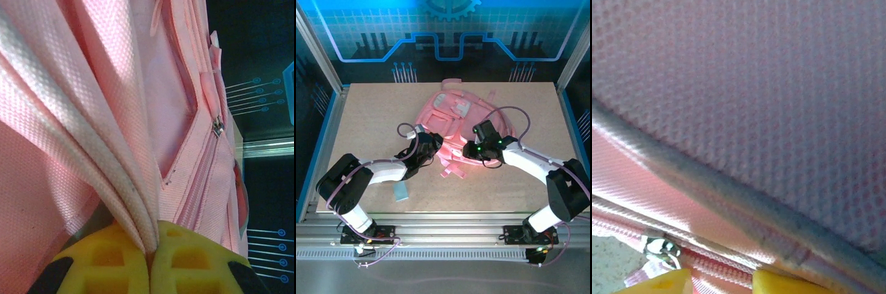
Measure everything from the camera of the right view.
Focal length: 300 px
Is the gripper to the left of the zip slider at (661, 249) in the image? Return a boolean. False
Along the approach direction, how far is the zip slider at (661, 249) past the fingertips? About 1 cm, forward only.
